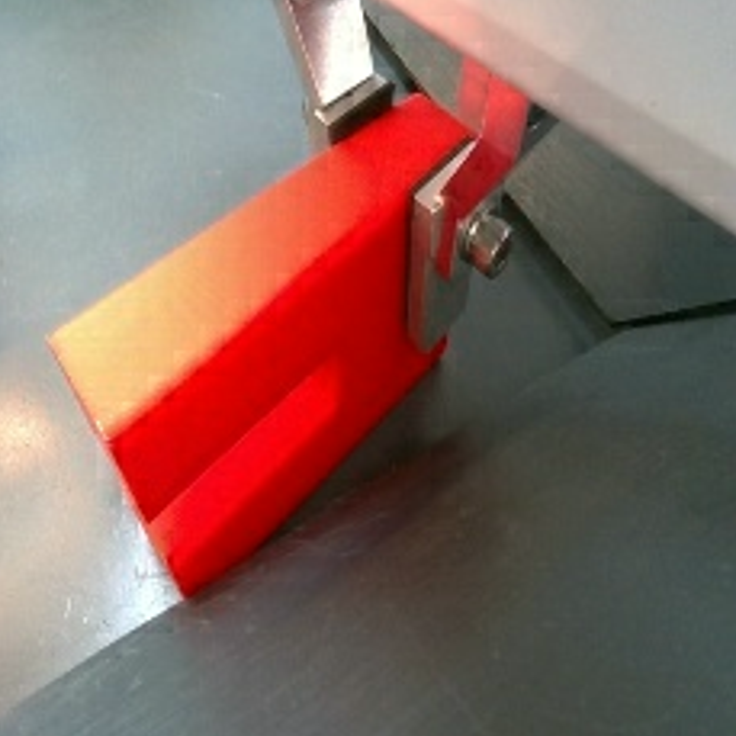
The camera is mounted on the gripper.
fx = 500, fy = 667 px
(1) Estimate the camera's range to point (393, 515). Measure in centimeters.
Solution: about 12.3 cm
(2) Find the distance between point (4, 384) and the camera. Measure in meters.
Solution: about 0.160 m
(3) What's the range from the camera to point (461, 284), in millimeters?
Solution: about 147 mm
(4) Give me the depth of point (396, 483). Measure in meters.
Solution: about 0.140 m
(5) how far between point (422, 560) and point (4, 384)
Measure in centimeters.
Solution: about 14.2 cm
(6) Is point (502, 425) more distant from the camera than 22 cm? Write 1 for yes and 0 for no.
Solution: 0
